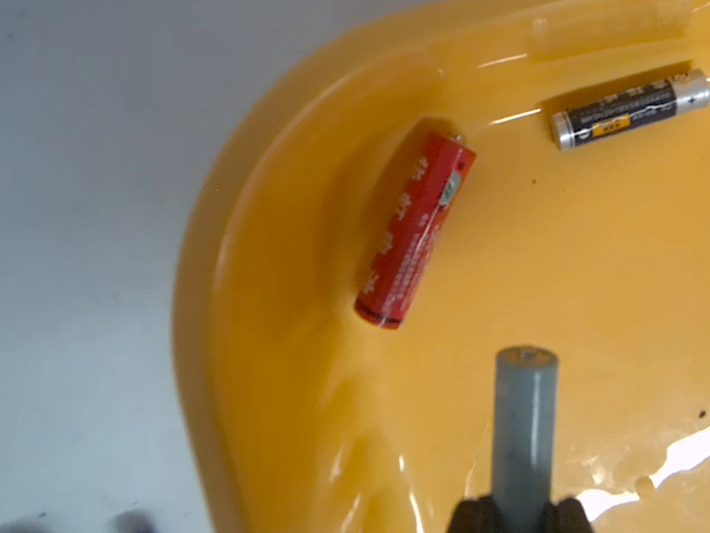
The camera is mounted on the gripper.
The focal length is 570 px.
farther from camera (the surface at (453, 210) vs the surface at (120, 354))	The surface at (120, 354)
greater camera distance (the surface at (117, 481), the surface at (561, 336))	The surface at (117, 481)
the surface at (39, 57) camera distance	0.168 m
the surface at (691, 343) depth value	0.145 m
